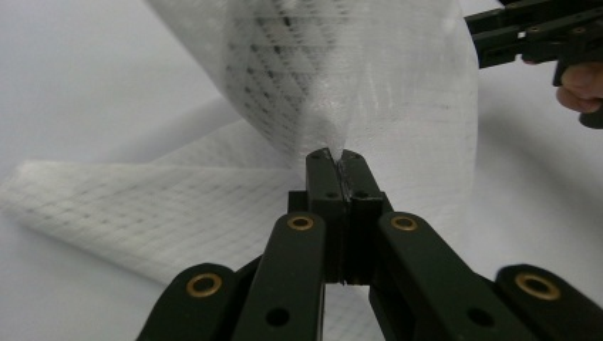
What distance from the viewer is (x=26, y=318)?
4.91 inches

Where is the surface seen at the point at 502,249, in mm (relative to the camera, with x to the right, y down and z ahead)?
(149, 58, 227)

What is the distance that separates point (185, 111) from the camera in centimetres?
19.3

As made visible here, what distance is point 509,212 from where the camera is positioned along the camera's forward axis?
0.816 ft

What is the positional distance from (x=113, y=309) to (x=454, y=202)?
0.734 feet

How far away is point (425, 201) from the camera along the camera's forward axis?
0.22 m

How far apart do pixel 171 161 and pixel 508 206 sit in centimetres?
25.8

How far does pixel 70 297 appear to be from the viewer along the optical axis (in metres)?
0.13

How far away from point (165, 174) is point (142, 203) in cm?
2.0

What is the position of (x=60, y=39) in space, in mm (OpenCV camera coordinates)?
(-149, -82, 190)

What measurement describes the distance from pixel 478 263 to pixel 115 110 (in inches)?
10.02

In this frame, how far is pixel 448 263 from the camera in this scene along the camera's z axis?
0.06 m

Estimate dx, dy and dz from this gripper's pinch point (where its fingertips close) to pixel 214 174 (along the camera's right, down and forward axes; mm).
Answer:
(-61, 0, 69)

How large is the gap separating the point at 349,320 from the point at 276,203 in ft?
0.25

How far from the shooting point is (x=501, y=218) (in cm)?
24.2

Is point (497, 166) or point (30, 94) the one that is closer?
point (30, 94)

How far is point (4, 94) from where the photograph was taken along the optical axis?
6.45 inches

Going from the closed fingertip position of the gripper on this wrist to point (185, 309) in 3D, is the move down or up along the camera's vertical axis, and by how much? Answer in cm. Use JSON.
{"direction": "down", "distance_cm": 2.2}

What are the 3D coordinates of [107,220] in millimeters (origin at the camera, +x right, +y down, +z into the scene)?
(-96, 25, 151)

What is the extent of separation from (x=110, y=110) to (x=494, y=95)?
0.35 m

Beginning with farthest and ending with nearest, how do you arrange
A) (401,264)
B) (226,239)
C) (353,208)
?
(226,239)
(353,208)
(401,264)

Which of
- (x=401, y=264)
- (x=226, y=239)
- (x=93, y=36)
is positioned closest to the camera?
(x=401, y=264)

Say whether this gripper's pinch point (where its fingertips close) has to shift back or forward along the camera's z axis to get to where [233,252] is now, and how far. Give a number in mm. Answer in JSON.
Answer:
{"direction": "forward", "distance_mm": 51}

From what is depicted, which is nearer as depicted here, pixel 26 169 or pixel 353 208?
pixel 353 208

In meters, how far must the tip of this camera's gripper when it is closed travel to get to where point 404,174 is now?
0.13

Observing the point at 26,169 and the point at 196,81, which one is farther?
the point at 196,81

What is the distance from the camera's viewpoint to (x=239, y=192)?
0.18 meters
